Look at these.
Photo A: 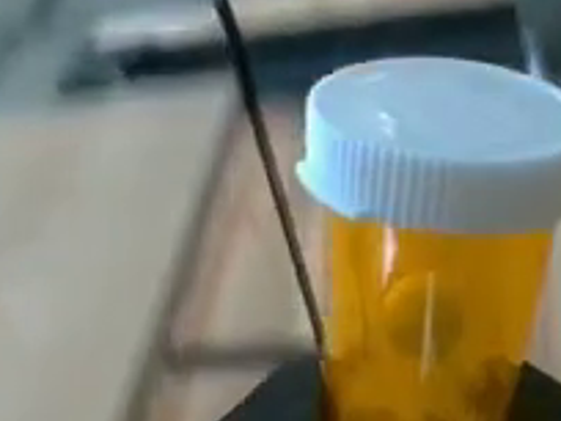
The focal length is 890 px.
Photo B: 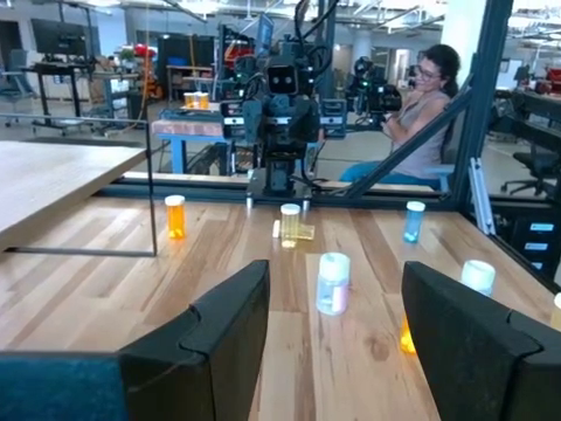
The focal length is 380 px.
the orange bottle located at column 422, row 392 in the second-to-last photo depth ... 3.5in
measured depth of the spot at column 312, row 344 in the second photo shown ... 14.3in
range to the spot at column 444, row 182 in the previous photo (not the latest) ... 3.1in
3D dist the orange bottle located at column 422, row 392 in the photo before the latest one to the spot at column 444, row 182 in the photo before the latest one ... 0.9in
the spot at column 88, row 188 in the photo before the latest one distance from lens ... 11.4in
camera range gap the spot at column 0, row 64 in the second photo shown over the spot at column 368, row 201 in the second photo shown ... 127.8in
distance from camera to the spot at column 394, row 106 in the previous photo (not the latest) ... 3.5in
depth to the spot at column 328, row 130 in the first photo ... 3.3in
